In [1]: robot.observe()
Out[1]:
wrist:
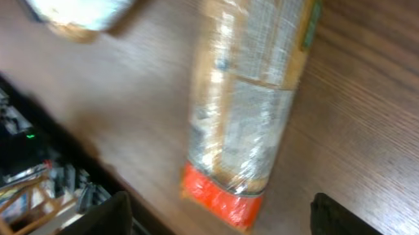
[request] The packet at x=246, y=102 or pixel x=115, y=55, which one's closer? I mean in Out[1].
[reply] packet at x=246, y=102
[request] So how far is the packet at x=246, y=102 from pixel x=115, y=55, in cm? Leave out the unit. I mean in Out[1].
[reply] 18.6
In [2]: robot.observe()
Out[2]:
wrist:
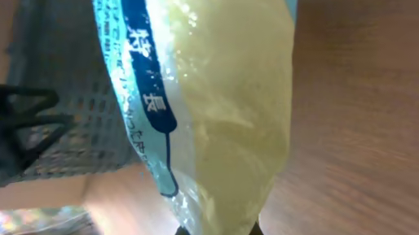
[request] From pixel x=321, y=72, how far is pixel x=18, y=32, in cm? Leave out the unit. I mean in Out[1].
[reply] 44.5
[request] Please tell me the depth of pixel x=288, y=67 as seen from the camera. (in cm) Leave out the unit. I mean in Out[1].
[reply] 16.0
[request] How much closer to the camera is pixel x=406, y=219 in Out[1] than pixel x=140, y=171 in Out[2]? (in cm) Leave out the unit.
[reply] 46.3
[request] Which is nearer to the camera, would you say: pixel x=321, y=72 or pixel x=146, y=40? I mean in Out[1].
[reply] pixel x=321, y=72
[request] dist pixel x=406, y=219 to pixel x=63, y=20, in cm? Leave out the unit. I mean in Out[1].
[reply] 34.0
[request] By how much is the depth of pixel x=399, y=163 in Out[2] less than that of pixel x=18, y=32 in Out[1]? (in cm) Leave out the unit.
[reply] 14.6
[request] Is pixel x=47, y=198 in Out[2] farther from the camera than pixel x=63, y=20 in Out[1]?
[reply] Yes
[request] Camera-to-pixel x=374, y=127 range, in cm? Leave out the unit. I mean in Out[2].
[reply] 28.3
